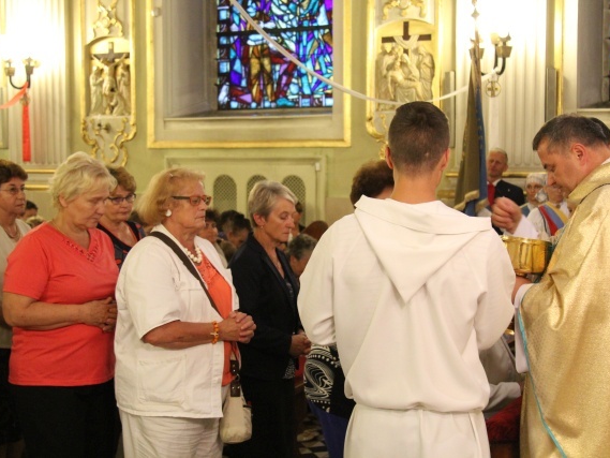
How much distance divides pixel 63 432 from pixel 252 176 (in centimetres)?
658

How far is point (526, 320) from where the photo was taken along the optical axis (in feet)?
9.81

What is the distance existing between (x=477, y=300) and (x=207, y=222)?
3977 mm

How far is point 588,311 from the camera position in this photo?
2894 millimetres

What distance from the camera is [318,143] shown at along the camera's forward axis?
9765 mm

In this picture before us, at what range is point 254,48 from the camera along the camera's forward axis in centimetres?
1082

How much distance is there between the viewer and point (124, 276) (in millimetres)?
3564

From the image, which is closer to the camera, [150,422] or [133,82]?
[150,422]

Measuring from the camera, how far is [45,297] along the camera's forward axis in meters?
3.75

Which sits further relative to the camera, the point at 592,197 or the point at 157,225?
the point at 157,225

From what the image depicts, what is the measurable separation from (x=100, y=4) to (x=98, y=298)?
757 cm

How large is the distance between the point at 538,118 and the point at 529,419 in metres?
6.15

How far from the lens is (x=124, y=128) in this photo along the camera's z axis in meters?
10.7

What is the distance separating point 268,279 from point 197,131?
20.9ft

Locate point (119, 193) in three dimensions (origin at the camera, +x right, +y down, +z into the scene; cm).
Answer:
(-93, -18, 458)

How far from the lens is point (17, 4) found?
10.9 meters

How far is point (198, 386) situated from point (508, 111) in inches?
238

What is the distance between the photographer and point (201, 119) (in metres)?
10.4

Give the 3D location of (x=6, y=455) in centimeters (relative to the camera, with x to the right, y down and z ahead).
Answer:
(-151, 115, 465)

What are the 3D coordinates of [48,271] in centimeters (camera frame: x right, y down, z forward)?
(-105, 18, 374)

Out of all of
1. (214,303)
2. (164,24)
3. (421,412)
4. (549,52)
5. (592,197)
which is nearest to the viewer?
(421,412)

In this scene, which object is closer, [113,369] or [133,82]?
[113,369]

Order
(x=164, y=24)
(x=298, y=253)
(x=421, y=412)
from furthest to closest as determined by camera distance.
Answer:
(x=164, y=24), (x=298, y=253), (x=421, y=412)
